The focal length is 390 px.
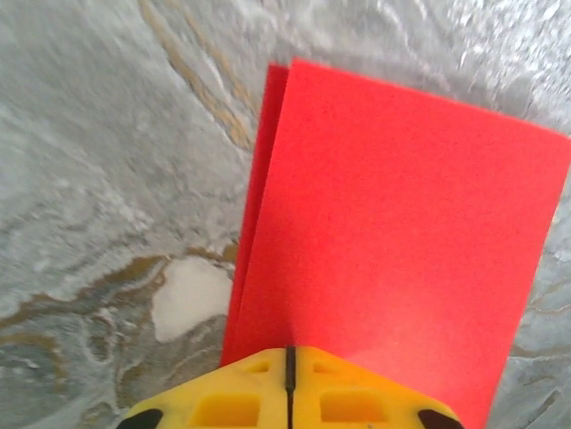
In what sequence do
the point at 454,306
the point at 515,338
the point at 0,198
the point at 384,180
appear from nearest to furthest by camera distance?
the point at 0,198 < the point at 384,180 < the point at 454,306 < the point at 515,338

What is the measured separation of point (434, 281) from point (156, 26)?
89 mm

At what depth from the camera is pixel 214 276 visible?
8.4cm

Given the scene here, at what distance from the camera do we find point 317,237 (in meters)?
0.085

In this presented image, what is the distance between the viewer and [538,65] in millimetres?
105

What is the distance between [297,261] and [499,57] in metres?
0.073

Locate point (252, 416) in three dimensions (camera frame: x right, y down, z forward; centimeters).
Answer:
(-0.6, 3.6, 7.0)

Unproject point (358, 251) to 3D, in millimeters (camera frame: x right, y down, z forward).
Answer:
(17, 9, 90)

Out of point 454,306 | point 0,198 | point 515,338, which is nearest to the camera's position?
point 0,198

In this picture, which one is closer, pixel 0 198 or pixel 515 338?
pixel 0 198

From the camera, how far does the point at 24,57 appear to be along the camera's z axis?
0.203 feet

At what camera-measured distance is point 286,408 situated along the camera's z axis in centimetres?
6.5

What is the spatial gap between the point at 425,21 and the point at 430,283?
6.5cm

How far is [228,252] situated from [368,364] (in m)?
0.051

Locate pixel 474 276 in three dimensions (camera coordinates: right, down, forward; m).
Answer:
(0.055, 0.018, 0.113)

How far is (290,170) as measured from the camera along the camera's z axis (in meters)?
0.078

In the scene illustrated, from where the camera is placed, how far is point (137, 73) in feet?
0.225

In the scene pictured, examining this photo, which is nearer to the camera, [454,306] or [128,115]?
[128,115]

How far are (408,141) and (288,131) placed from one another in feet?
0.094

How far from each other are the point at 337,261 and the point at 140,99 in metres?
0.052

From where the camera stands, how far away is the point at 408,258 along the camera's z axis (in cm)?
9.9

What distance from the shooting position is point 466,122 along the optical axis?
0.309 ft
